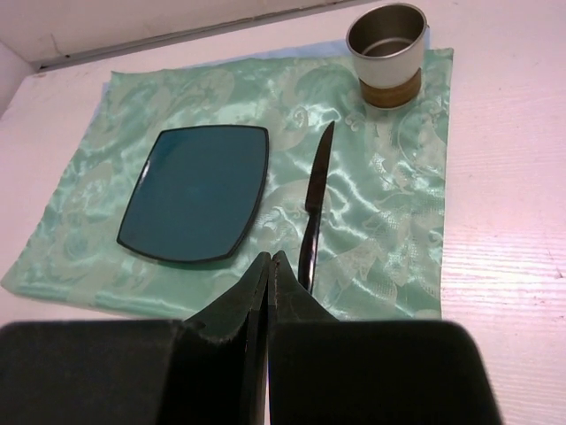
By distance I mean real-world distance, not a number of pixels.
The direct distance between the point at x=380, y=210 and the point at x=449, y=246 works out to 2.8 inches.
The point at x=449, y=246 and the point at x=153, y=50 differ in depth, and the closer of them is the point at x=449, y=246.
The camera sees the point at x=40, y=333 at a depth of 1.3 inches.
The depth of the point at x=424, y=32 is 12.8 inches.
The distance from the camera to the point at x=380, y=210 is 13.7 inches.
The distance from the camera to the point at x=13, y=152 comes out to 25.0 inches.
